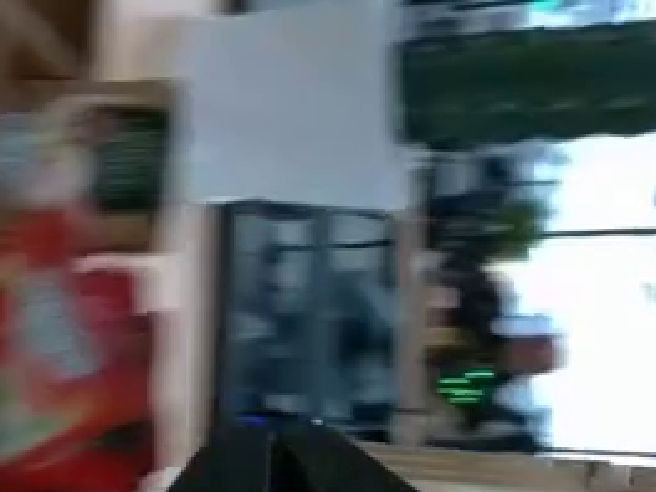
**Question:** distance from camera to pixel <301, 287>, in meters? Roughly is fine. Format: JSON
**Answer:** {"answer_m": 2.6}

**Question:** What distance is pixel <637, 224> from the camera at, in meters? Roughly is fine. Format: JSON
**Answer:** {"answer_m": 3.6}

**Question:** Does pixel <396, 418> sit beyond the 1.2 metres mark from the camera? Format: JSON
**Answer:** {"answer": true}

